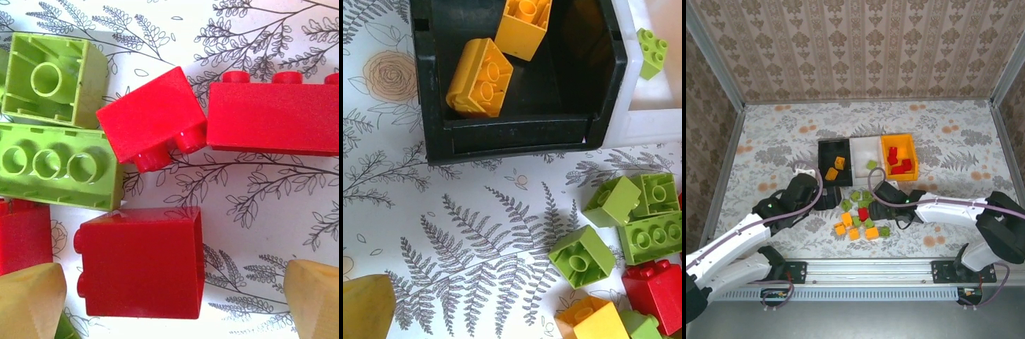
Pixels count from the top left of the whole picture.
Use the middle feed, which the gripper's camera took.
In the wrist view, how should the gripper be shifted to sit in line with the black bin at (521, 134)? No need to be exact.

left 14 millimeters and up 10 millimeters

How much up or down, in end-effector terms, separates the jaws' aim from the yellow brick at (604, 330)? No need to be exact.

down 98 millimeters

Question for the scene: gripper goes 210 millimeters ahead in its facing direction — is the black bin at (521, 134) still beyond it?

no

